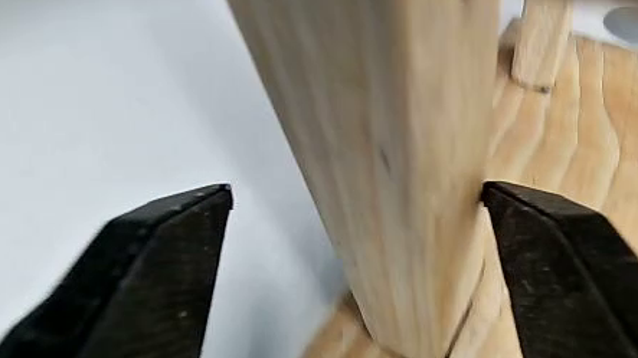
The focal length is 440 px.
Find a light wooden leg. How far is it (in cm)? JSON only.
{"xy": [539, 48], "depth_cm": 20.5}
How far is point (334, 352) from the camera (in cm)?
12.9
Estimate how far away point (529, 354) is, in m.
0.078
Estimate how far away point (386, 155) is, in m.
0.065
